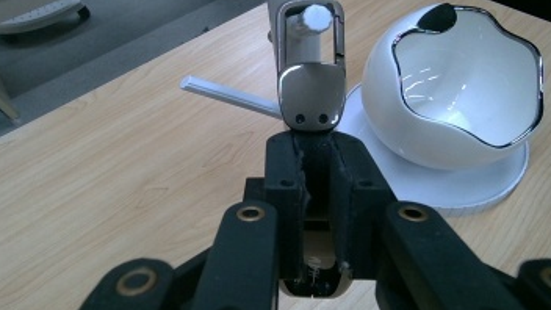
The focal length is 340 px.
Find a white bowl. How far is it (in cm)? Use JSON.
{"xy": [453, 102], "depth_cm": 31.2}
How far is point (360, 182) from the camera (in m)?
0.081
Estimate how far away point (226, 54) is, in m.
0.432
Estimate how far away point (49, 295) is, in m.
0.260
